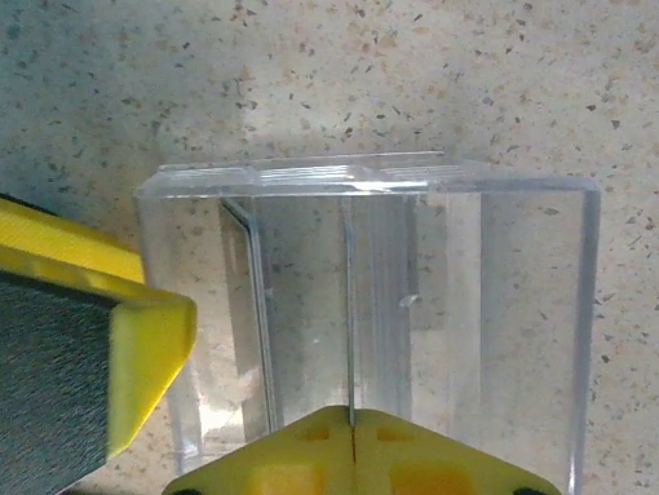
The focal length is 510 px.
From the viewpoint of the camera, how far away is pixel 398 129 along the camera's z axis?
0.502 feet

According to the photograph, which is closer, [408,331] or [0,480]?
[0,480]

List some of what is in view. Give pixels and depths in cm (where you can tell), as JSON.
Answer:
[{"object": "thin dark card", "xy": [349, 319]}, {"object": "clear box", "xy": [514, 319]}, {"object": "divider", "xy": [385, 278], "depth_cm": 16.2}]

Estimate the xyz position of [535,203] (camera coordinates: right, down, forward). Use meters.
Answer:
(0.062, -0.013, 0.150)

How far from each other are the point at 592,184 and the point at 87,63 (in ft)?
0.530

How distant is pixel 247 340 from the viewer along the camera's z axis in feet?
0.583

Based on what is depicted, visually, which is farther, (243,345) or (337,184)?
(243,345)

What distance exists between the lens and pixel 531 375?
0.163 meters

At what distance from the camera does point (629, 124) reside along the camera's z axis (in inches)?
5.60

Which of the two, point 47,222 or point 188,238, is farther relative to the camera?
point 188,238

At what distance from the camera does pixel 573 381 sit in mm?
161

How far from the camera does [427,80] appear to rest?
148 mm

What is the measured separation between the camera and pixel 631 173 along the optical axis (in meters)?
0.145

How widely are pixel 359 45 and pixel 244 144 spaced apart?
0.046 metres

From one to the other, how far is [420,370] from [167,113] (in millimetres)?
118

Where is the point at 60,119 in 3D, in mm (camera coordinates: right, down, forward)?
(-89, -42, 169)

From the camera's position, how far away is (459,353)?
165 millimetres

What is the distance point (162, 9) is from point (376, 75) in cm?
6.9
